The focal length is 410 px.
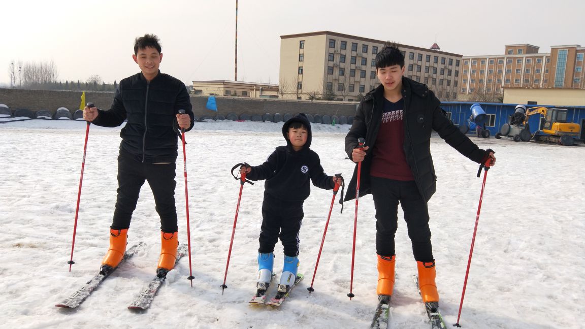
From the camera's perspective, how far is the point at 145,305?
285 cm

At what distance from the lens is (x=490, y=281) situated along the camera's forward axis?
3.59 metres

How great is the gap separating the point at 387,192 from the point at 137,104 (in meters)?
2.13

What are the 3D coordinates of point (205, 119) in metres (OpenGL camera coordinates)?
(-5.74, 3.01, -27.27)

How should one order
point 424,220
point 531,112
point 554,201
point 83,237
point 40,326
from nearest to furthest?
point 40,326, point 424,220, point 83,237, point 554,201, point 531,112

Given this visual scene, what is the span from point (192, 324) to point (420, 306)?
1636 millimetres

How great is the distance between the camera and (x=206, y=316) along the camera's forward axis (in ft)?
9.15

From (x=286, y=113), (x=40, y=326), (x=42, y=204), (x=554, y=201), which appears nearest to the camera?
(x=40, y=326)

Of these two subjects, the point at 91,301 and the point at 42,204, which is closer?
the point at 91,301

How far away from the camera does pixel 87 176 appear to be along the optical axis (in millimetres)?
7621

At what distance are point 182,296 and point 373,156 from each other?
5.88 feet

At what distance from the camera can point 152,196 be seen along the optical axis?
6277 millimetres

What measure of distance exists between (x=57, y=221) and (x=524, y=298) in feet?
15.7

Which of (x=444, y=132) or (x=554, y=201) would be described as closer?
(x=444, y=132)

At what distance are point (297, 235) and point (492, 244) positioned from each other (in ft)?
8.51

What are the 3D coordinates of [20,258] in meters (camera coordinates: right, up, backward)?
(-2.36, -0.81, -3.56)

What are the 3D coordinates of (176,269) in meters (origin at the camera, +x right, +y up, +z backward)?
(-0.98, -0.90, -3.51)

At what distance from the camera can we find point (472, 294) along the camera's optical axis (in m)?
3.29

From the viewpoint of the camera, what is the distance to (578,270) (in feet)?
12.7

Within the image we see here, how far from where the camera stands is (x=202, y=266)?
3.67 m

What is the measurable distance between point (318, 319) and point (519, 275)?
6.88 feet

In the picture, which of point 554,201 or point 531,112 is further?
point 531,112

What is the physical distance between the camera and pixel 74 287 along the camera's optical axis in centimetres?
308
